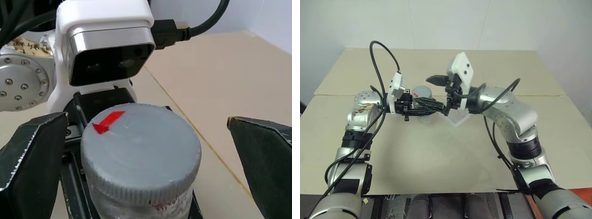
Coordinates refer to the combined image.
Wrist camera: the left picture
Looking through the camera, the round grey lid at (143, 141) is about 0.097m away.
Edge to edge, the round grey lid at (143, 141) spans 0.043m.
